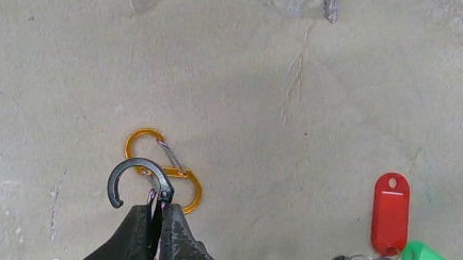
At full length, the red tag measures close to five centimetres.
